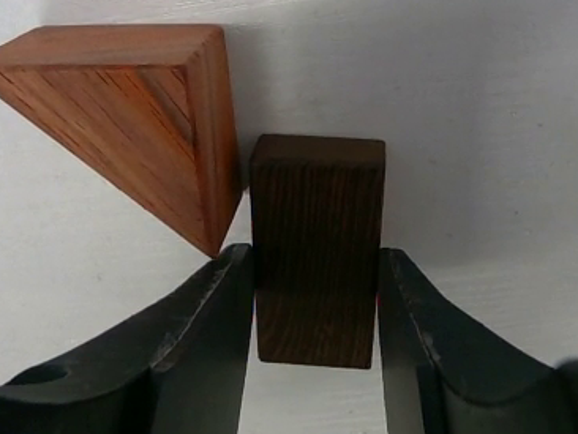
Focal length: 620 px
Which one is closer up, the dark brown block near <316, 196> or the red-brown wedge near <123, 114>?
Pretty sure it's the red-brown wedge.

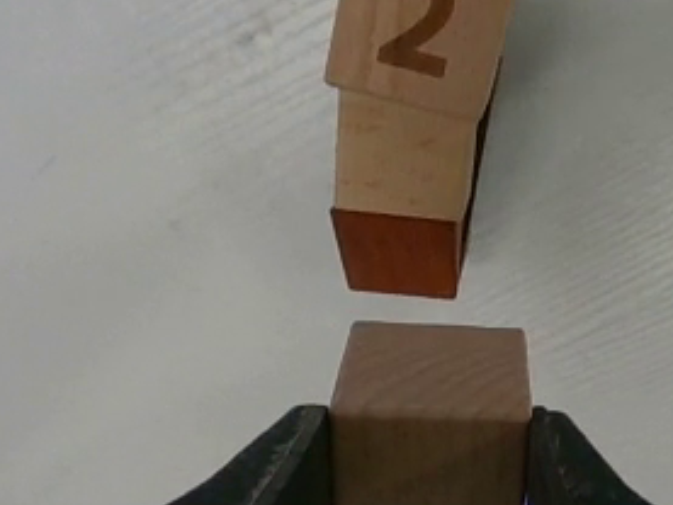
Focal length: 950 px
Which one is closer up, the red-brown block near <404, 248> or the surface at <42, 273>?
Pretty sure it's the red-brown block near <404, 248>.

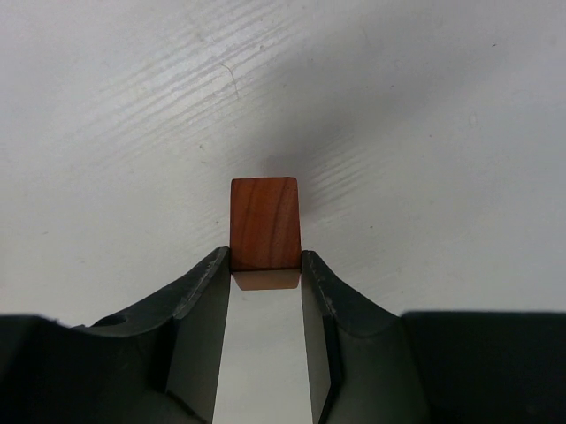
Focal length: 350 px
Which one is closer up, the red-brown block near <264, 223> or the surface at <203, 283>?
Pretty sure it's the surface at <203, 283>.

